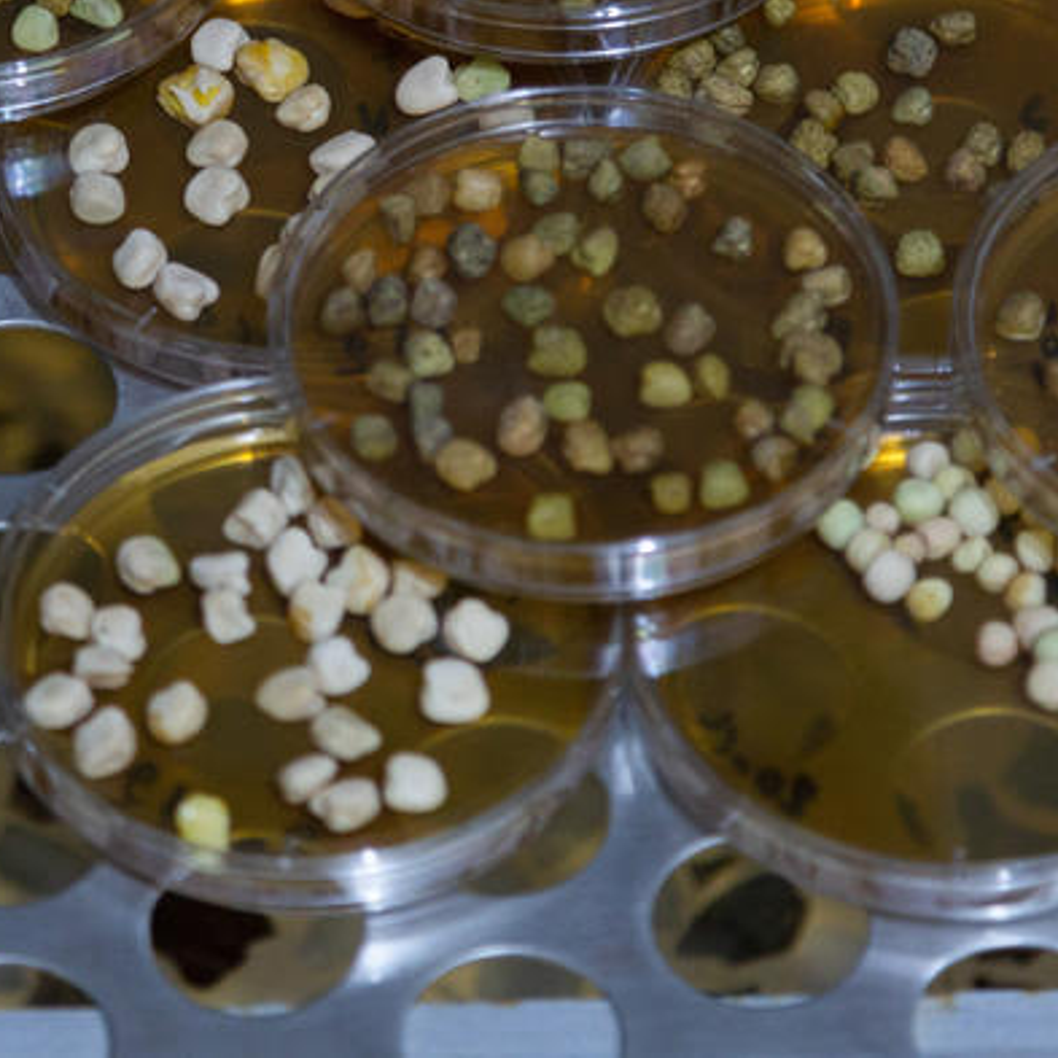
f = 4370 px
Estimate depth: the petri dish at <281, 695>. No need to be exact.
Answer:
Depth: 24 inches.
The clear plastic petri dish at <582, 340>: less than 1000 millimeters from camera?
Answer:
Yes.
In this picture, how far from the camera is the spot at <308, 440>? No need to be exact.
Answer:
Estimated at 25 inches.
